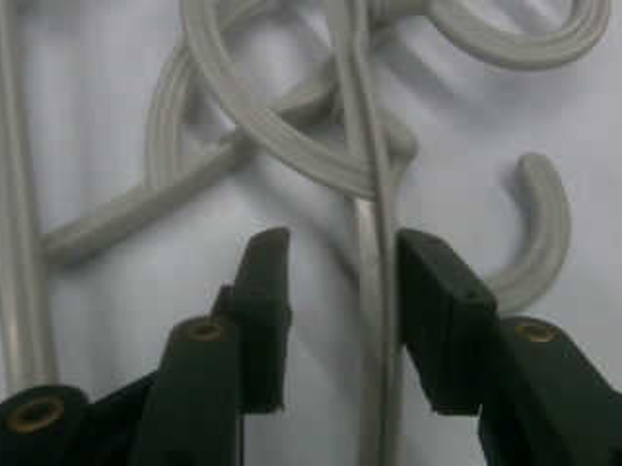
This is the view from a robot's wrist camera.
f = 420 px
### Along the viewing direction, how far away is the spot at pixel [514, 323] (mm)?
Around 69mm.

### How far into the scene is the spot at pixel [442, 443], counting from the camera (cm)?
Around 11cm.

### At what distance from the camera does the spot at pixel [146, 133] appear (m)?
Around 0.13m.

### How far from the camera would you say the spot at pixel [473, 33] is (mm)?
Around 128mm.

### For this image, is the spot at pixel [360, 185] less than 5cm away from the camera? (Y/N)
N.

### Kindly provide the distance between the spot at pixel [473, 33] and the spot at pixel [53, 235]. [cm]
Around 14cm.

